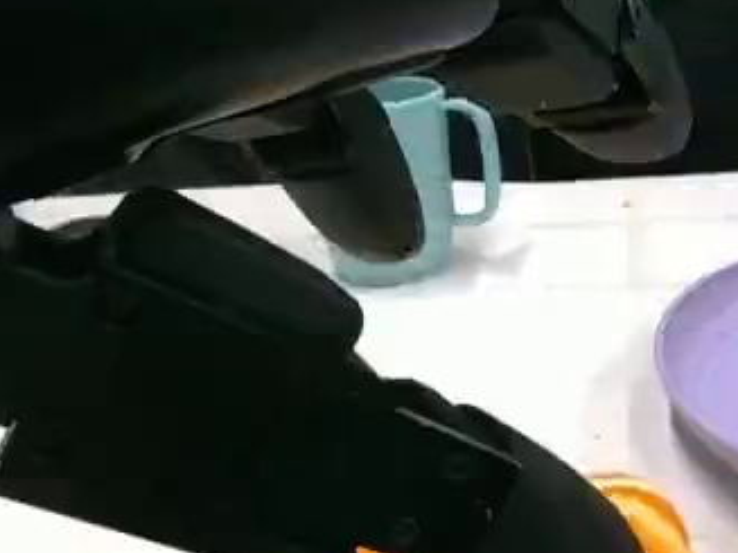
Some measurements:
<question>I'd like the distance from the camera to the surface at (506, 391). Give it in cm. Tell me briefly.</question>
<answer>Measured from the camera, the surface at (506, 391) is 35.6 centimeters away.</answer>
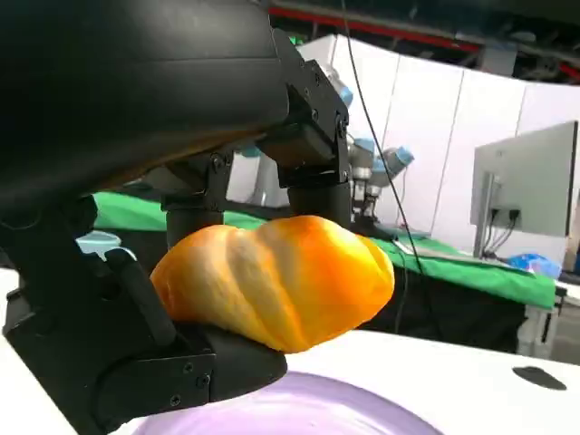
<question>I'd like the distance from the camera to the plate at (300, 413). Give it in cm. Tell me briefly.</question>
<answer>Measured from the camera, the plate at (300, 413) is 25.9 centimeters away.</answer>
